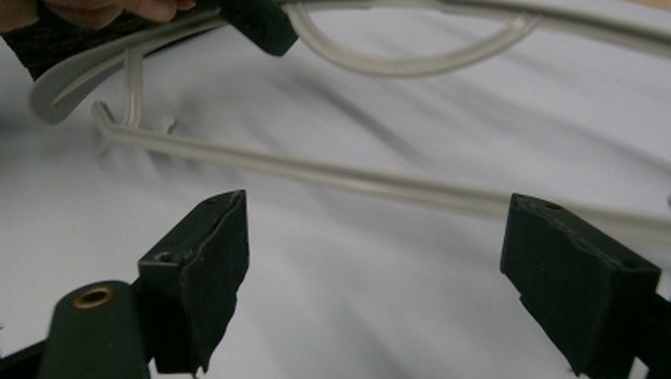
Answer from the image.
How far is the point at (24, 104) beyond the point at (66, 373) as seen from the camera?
~263 mm

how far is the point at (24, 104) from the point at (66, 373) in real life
~362 mm

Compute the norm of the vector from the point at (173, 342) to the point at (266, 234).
~134 mm

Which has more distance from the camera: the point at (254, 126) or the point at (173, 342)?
the point at (254, 126)

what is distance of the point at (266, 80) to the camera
~297 mm

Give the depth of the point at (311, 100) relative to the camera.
~275 mm

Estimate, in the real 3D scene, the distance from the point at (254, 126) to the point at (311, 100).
~47 mm

